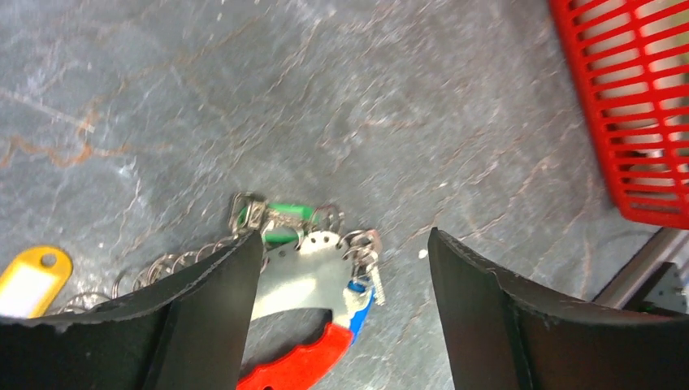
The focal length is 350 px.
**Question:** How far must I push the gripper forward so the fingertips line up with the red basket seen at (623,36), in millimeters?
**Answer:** 203 mm

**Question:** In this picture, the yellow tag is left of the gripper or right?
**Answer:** left

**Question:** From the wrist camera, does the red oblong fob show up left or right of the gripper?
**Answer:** left

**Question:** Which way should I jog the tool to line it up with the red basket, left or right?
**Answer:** right

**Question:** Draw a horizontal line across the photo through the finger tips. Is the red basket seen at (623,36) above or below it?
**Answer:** above

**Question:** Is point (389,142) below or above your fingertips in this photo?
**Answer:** above

